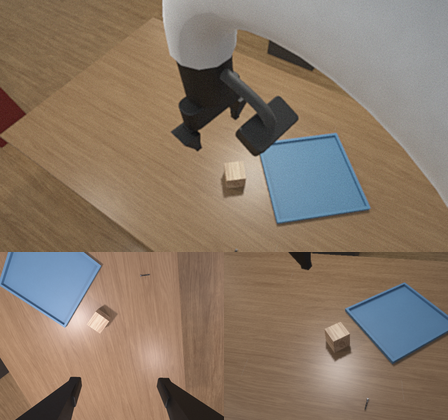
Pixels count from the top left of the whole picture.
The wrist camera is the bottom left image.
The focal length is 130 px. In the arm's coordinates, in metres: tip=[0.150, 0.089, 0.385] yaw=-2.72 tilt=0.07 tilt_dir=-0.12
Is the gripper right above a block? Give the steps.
Block: at (98, 321)
Where the gripper would land: (120, 314)
Error right in the image ≈ -0.060 m
Error up in the image ≈ -0.009 m
Image right, in the arm's axes = (cos(yaw), sin(yaw)) = (cos(-2.72), sin(-2.72)) = (-0.912, -0.409)
Image up, in the arm's axes = (-sin(yaw), cos(yaw)) = (0.409, -0.912)
Move = error right · image right + error up · image up = -0.060 · (-0.912, -0.409) + (-0.009) · (0.409, -0.912) = (0.051, 0.033) m
Goal = tip + move = (0.150, 0.089) + (0.051, 0.033) = (0.201, 0.122) m
Length of the move = √(0.051² + 0.033²) = 0.061 m
Lined up (within 0.02 m)? 0.061 ≥ 0.02, so no
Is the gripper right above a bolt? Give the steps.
Bolt: at (144, 275)
Where the gripper would land: (120, 314)
Error right in the image ≈ 0.061 m
Error up in the image ≈ 0.110 m
Image right, in the arm's axes = (cos(yaw), sin(yaw)) = (cos(-2.72), sin(-2.72)) = (-0.912, -0.409)
Image up, in the arm's axes = (-sin(yaw), cos(yaw)) = (0.409, -0.912)
Move = error right · image right + error up · image up = 0.061 · (-0.912, -0.409) + 0.110 · (0.409, -0.912) = (-0.011, -0.125) m
Goal = tip + move = (0.150, 0.089) + (-0.011, -0.125) = (0.139, -0.036) m
Length of the move = √((-0.011)² + (-0.125)²) = 0.125 m
Lined up (within 0.02 m)? 0.125 ≥ 0.02, so no
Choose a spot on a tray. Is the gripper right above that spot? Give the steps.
Tray: at (49, 280)
Where the gripper would land: (120, 314)
Error right in the image ≈ -0.206 m
Error up in the image ≈ 0.096 m
Image right, in the arm's axes = (cos(yaw), sin(yaw)) = (cos(-2.72), sin(-2.72)) = (-0.912, -0.409)
Image up, in the arm's axes = (-sin(yaw), cos(yaw)) = (0.409, -0.912)
Move = error right · image right + error up · image up = -0.206 · (-0.912, -0.409) + 0.096 · (0.409, -0.912) = (0.227, -0.003) m
Goal = tip + move = (0.150, 0.089) + (0.227, -0.003) = (0.377, 0.086) m
Length of the move = √(0.227² + (-0.003)²) = 0.227 m
Lined up (within 0.02 m)? 0.227 ≥ 0.02, so no
